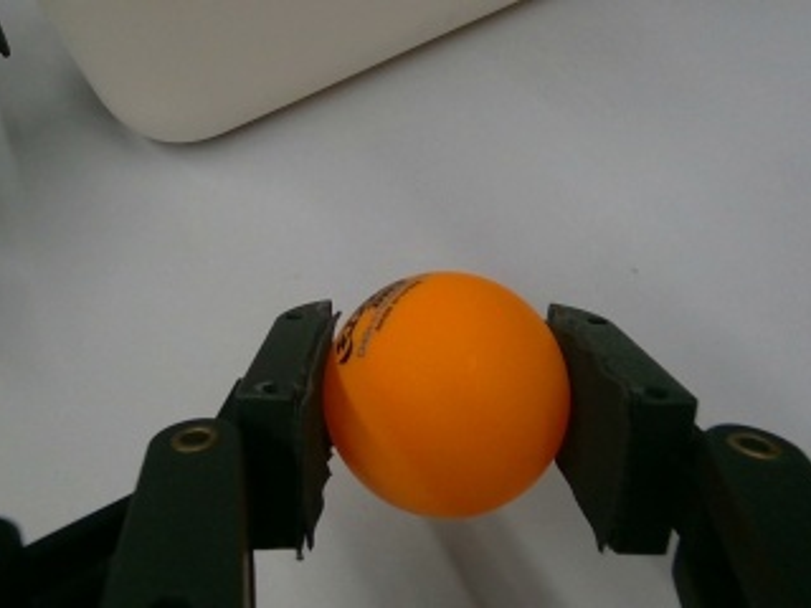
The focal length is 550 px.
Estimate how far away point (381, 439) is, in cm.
7.7
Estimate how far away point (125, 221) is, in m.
0.199
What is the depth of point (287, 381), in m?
0.075
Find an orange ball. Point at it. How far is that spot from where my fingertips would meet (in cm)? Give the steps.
Where the fingertips would meet: pixel (427, 335), depth: about 11.2 cm
Orange ball: pixel (447, 396), depth: about 7.5 cm
Ahead = object depth - fingertip depth = 7.5 - 11.2 = -3.7 cm
Right of the fingertips: about 0.0 cm
Down from the fingertips: about 0.6 cm
Straight-line distance = sqrt(ahead^2 + right^2 + down^2) = sqrt((-3.7)^2 + 0.0^2 + 0.6^2) = 3.7 cm
